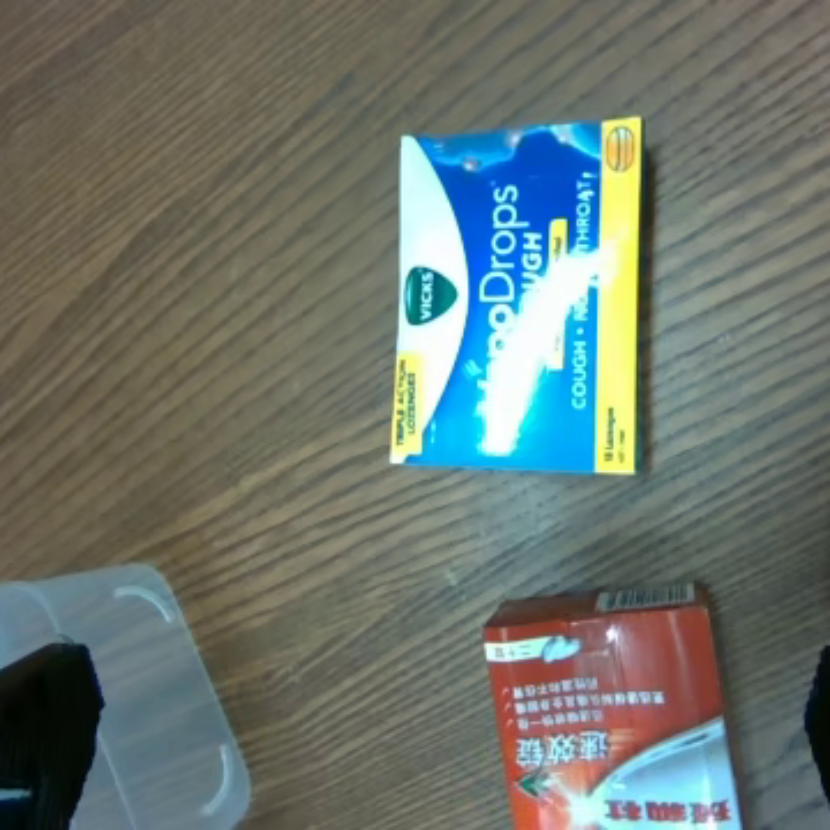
If the end effector travels 0.06 meters straight along where it's pointed, does it stop short of the red box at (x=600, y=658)?
a) No
b) Yes
b

What's the left-right separation from the fingertips to the container at (x=1, y=619)?
a) left by 0.132 meters
b) right by 0.132 meters
a

How far forward until the jaws are level with the container at (x=1, y=619)?
a) 0.022 meters
b) 0.219 meters
c) 0.103 meters
d) 0.048 meters
c

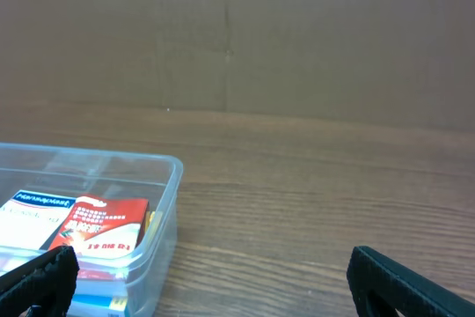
If the end effector travels 0.39 meters straight along where it's pointed, does it stop short of the container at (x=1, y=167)?
a) Yes
b) No
b

What's the left-right separation from the fingertips to the container?
a) right by 0.241 meters
b) left by 0.241 meters
b

